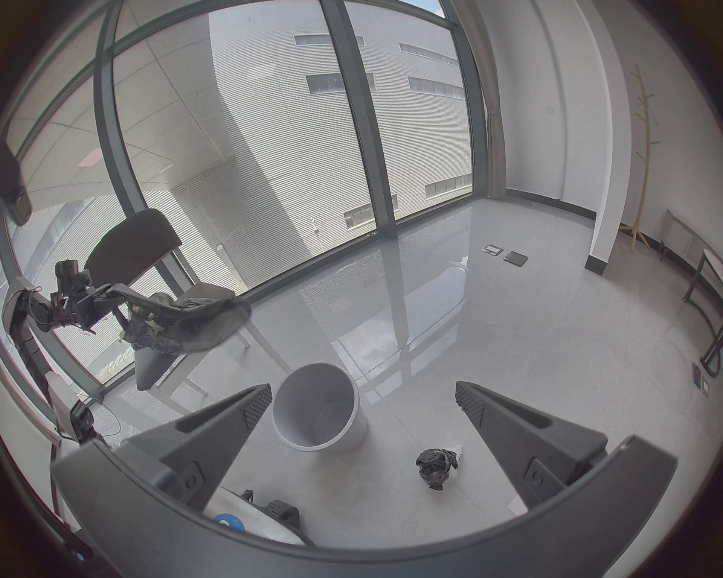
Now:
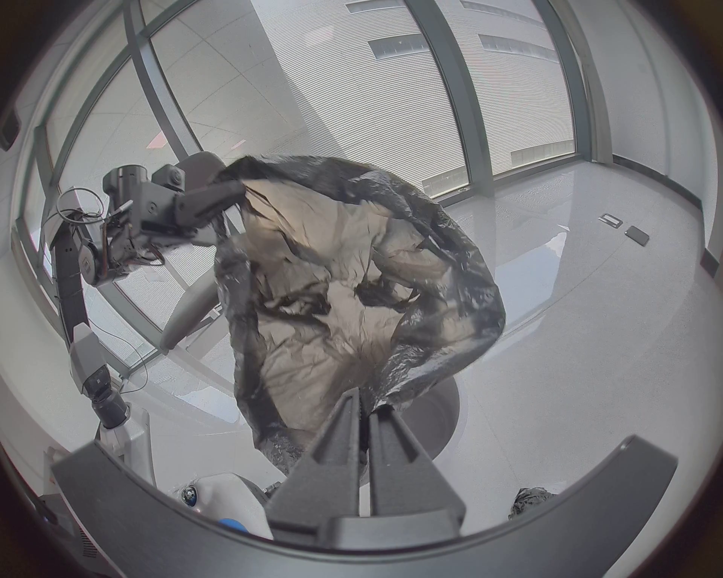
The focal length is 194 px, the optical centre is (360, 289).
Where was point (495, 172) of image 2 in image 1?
[398, 215]
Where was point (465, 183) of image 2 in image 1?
[373, 227]
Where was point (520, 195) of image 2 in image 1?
[418, 236]
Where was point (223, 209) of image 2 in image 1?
moved
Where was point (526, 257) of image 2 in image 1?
[415, 289]
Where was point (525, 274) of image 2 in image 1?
[413, 303]
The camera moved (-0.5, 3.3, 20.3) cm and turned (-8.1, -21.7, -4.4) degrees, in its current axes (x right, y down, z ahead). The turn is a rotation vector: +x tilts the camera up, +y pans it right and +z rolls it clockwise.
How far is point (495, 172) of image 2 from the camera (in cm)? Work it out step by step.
Match in image 1: (398, 215)
Lens distortion: too large to triangulate
Depth by eye: about 107.5 cm
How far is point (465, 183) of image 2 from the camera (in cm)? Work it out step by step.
Match in image 1: (373, 227)
Lens distortion: too large to triangulate
Depth by eye: about 112.3 cm
